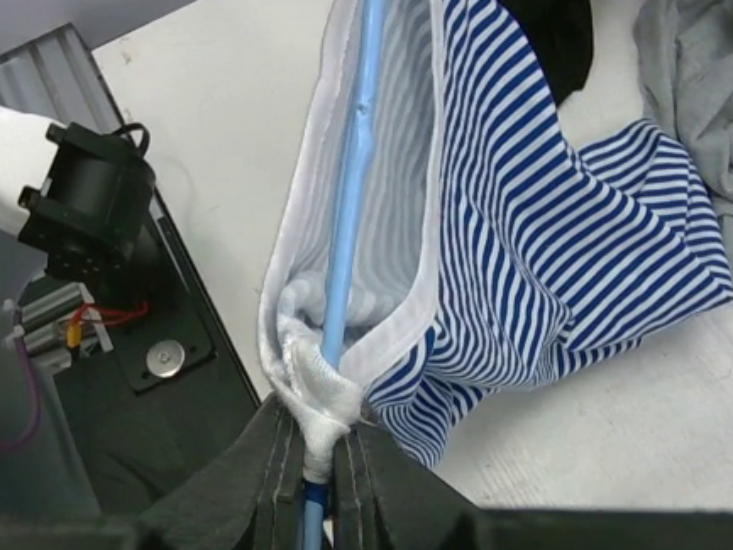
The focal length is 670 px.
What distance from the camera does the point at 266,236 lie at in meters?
0.542

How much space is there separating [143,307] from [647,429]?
377 mm

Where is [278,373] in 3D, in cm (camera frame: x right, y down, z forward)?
(-1.6, 1.8, 12.1)

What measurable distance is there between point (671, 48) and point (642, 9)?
0.190 feet

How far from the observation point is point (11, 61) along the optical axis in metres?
0.641

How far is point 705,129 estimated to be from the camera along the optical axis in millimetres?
507

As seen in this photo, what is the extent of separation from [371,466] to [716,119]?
50.4 cm

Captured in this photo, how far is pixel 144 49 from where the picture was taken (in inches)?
25.08

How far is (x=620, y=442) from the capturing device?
457 millimetres

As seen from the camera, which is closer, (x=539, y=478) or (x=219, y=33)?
(x=539, y=478)

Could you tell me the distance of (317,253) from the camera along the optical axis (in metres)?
0.134

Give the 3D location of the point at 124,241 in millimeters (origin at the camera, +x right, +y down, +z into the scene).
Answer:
(-154, -21, 416)

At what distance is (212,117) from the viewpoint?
0.597m

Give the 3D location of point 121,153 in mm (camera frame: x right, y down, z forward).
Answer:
(-156, -77, 417)

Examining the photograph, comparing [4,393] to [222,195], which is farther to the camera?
[222,195]

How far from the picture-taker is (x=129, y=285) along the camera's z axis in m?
0.495

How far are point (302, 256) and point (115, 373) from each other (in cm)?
41.1

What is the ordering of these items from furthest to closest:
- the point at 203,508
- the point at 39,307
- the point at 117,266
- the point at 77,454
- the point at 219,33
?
the point at 219,33 > the point at 39,307 > the point at 77,454 > the point at 117,266 > the point at 203,508

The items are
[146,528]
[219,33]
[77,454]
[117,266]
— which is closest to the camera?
[146,528]

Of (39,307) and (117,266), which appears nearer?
(117,266)

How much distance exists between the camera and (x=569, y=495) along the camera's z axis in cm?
44.4

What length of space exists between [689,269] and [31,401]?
0.470 metres

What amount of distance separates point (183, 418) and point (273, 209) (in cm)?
18.6
